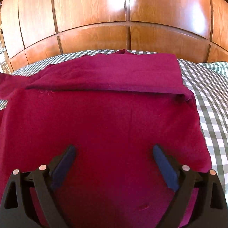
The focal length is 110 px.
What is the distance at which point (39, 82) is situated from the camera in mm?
189

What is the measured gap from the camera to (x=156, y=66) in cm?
18.4

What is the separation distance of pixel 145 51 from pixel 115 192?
45.6 cm

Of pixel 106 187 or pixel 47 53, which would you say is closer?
pixel 106 187

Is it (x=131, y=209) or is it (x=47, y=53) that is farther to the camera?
(x=47, y=53)

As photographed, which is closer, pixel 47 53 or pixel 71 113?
pixel 71 113

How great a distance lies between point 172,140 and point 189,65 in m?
0.351

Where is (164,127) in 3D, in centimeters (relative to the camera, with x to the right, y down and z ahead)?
(5.9, 1.5, 11.5)

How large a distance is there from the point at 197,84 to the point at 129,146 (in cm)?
24.2

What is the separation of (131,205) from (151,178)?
1.20 inches

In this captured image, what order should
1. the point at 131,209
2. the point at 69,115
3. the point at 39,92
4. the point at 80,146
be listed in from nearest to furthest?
the point at 131,209
the point at 80,146
the point at 69,115
the point at 39,92

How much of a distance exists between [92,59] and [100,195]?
24.4 cm

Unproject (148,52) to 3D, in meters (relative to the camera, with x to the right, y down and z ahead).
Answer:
(0.140, -0.248, 0.369)

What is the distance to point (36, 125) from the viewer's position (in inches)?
4.98

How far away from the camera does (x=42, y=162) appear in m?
0.091

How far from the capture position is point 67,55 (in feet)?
1.314

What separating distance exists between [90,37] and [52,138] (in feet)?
1.666

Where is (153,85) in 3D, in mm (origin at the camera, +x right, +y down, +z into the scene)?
(56, -40, 143)

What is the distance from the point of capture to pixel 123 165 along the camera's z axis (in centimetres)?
9.0

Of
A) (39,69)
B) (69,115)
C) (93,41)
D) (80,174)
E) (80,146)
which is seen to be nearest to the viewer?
(80,174)

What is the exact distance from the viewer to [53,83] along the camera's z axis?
178mm

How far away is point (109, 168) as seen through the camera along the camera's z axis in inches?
3.50

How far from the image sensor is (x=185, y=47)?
328mm
